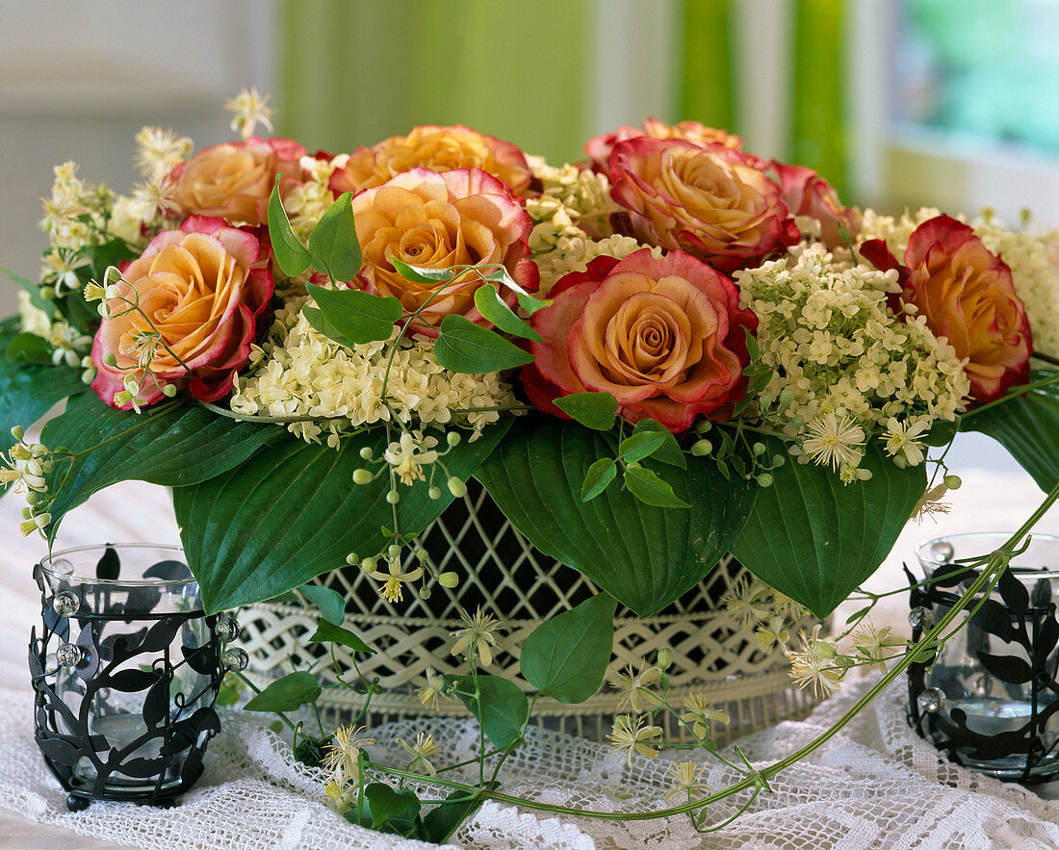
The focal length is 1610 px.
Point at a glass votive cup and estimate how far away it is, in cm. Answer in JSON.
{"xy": [123, 673], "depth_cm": 56.8}
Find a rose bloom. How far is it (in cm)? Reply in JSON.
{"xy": [643, 339], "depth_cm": 56.5}
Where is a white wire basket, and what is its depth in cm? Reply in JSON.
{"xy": [523, 607], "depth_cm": 61.0}
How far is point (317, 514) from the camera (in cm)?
56.3
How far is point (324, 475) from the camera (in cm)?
57.5
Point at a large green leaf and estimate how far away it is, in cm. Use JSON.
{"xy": [299, 516], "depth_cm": 56.3}
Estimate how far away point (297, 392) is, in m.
0.571
